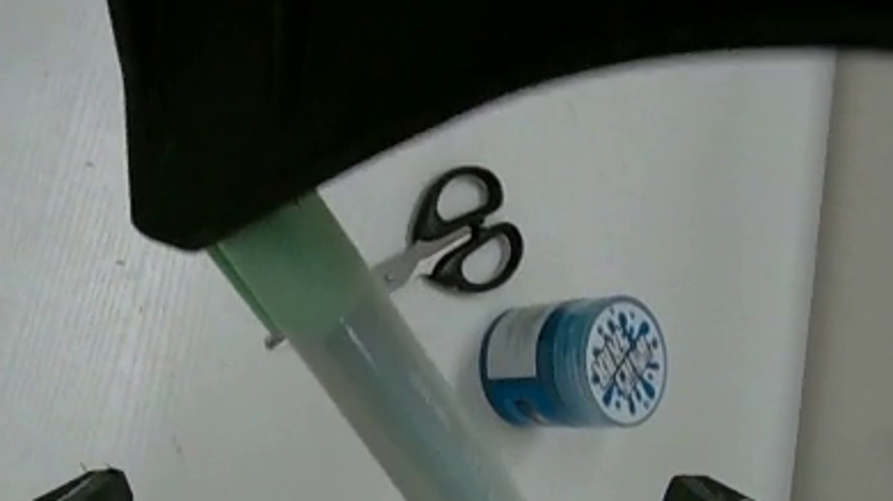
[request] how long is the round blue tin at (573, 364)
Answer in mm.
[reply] 92 millimetres
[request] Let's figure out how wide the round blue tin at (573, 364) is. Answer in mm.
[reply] 60 millimetres
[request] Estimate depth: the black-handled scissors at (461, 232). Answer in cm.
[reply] 45.6 centimetres
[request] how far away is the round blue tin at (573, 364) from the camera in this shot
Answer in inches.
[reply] 16.4 inches
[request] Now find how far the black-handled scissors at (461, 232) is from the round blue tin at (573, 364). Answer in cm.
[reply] 9.2 centimetres
